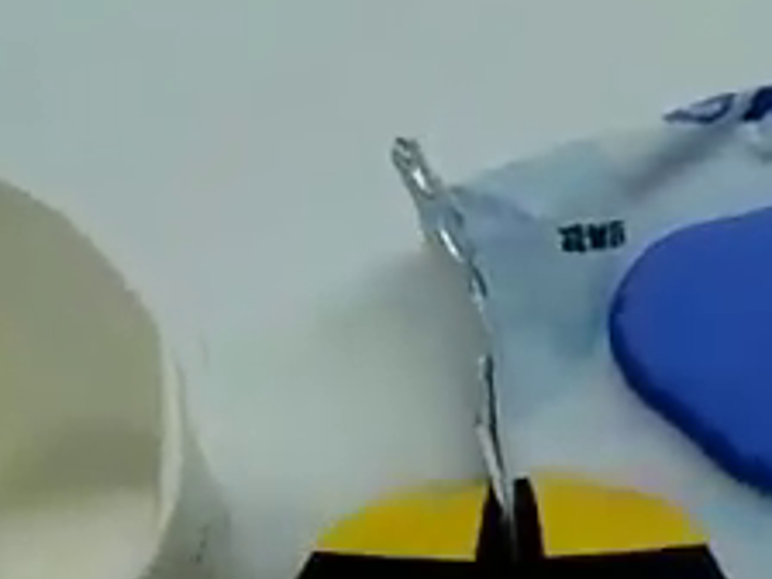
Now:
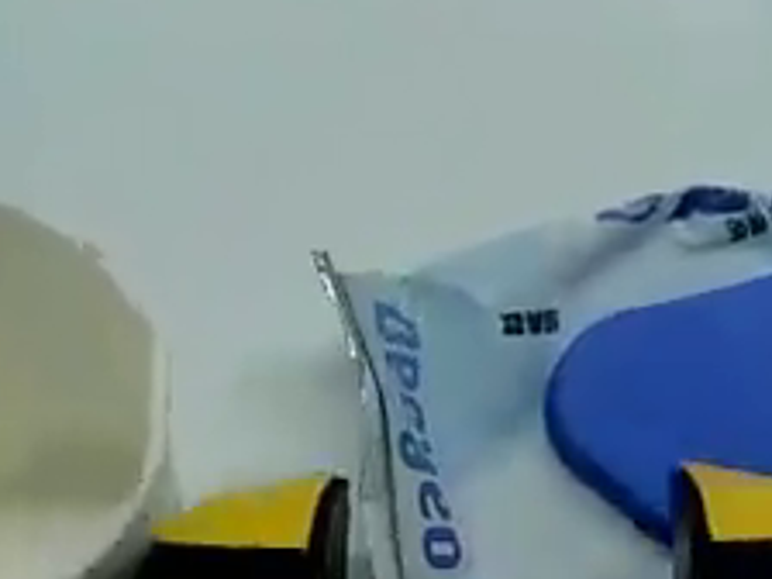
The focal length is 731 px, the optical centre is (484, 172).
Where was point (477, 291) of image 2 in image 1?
[529, 203]
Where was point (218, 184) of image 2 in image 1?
[236, 113]
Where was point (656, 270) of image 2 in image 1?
[729, 179]
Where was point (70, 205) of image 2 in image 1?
[76, 148]
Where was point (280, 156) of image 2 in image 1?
[303, 79]
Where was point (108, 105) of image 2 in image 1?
[113, 38]
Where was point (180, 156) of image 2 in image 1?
[194, 86]
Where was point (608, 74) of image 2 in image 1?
out of view
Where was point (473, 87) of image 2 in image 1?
out of view
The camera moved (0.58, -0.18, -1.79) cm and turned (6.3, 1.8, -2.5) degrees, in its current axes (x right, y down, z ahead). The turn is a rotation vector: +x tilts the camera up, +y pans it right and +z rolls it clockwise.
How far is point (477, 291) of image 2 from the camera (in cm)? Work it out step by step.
Same point in image 1: (529, 203)
Lens distortion: small
Without the rotation = (529, 203) rotated by (-6.3, -1.8, 2.5) degrees = (503, 286)
Parallax in x = 503 - 477 = 26 px
Pixels from centre = 503 - 484 = 19 px
Depth = (focal length * move right - pixels from centre * move ahead) / parallax = (731 * 0.58 - 19 * (-1.79)) / 26 = (423.98 - (-34.01)) / 26 = 457.99 / 26 = 17.6 cm
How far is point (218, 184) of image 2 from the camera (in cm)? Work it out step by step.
Same point in image 1: (236, 113)
Lens distortion: too large to triangulate
Depth ≈ 20.3 cm
